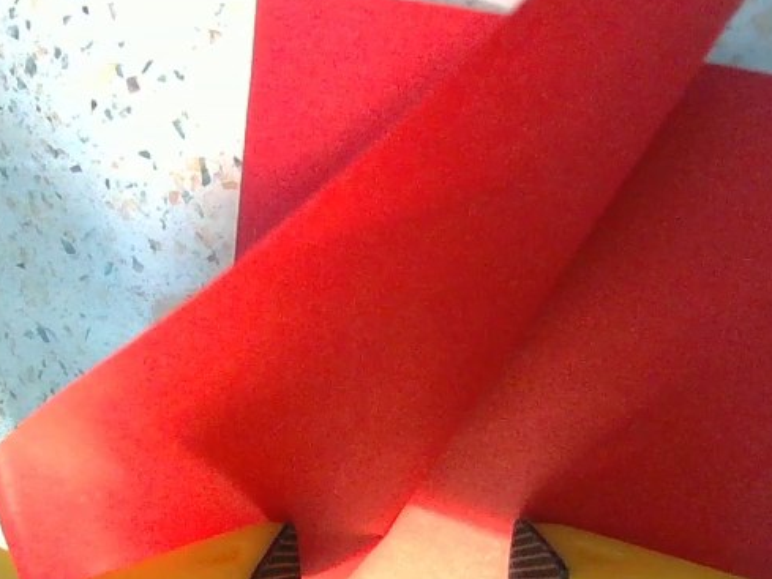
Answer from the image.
To aim at the paper at (412, 286), where should the TCP go, across and up or down? -> Just 0.0 in to the right and 1.6 in up.
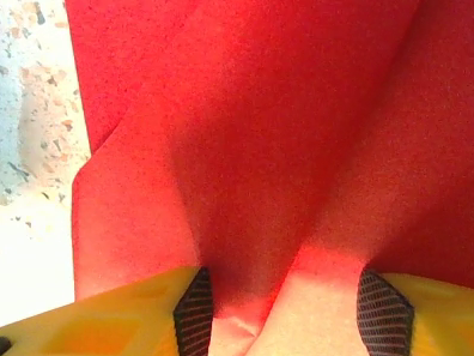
To aim at the paper at (297, 62), where should the TCP go, across and up or down? -> Just 0.0 in to the right and 1.8 in up.
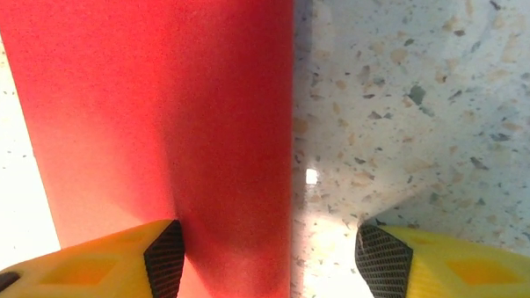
To aim at the paper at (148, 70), where should the TCP go, across and up or down? -> Just 1.3 in to the left and 1.7 in up.
